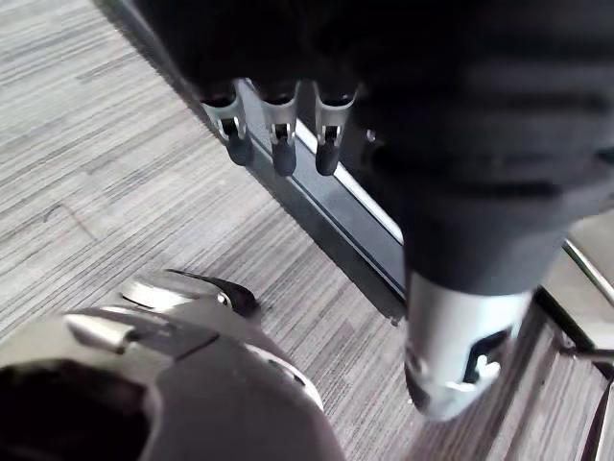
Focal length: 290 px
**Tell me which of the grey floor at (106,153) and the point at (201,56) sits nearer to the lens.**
the point at (201,56)

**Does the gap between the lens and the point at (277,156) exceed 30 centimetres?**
no

